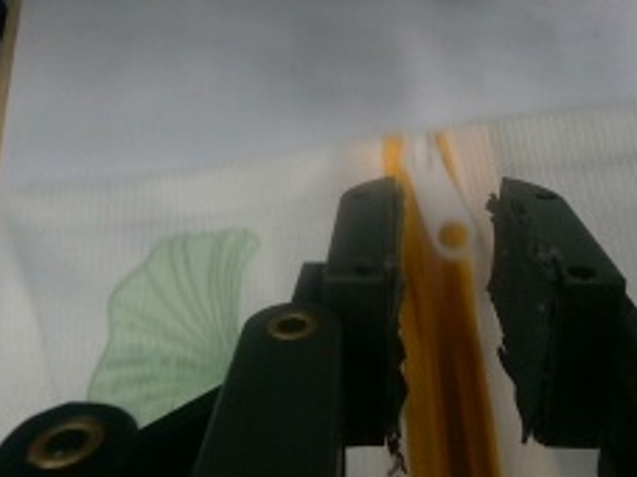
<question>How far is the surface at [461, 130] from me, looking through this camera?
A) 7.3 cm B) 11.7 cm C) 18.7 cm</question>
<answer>B</answer>
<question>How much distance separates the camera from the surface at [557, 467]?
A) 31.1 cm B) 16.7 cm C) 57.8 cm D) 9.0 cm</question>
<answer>D</answer>
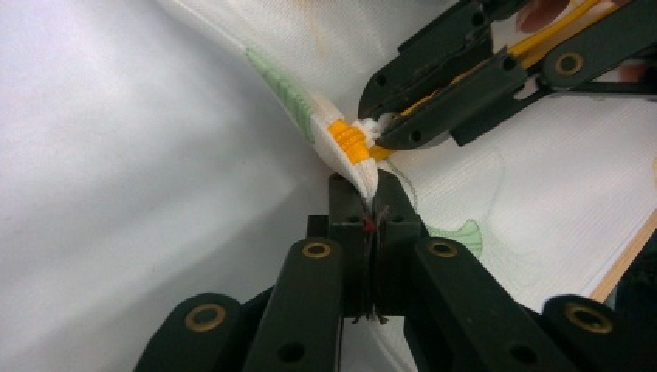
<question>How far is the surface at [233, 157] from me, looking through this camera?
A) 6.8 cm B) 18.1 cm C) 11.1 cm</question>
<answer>C</answer>
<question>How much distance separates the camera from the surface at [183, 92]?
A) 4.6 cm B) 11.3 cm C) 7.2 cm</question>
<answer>B</answer>
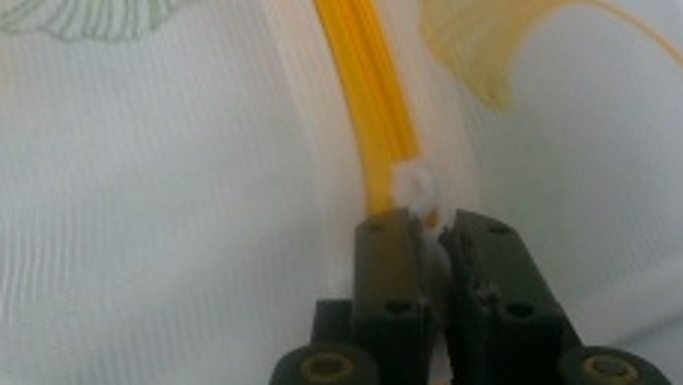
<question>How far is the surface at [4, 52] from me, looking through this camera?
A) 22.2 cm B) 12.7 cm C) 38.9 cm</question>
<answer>B</answer>
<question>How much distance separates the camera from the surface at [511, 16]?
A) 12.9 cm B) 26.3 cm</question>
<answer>A</answer>
